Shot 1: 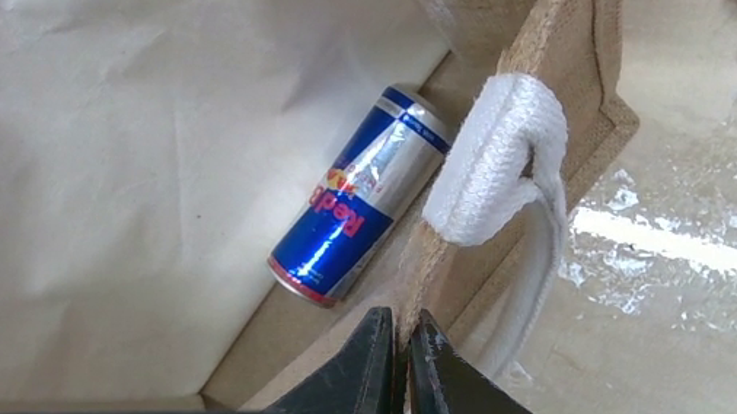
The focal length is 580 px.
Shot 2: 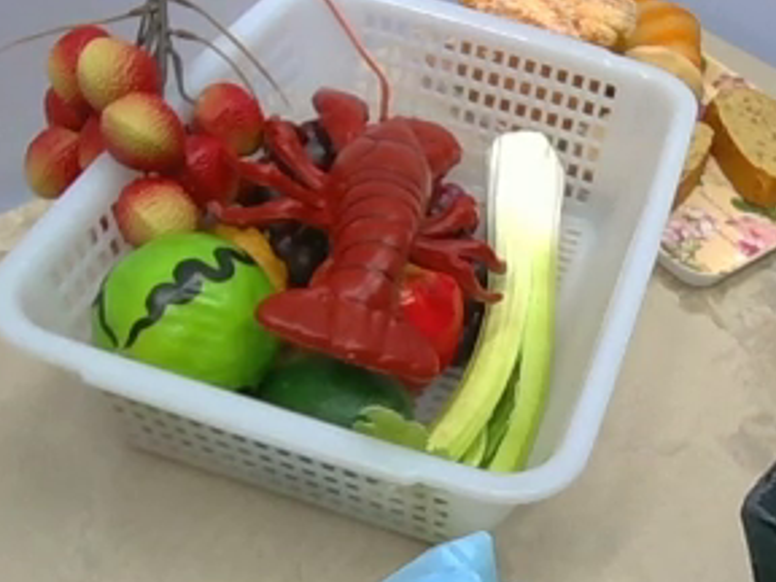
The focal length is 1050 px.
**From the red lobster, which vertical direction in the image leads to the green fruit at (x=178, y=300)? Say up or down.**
down

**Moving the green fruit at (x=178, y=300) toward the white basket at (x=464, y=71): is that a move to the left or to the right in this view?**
right

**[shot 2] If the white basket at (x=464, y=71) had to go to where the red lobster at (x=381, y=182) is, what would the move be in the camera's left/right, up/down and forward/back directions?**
left 0.028 m / down 0.106 m / back 0.153 m

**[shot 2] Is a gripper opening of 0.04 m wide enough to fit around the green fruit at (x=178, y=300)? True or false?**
false

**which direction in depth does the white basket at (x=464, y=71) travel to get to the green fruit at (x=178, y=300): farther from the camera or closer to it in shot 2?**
closer

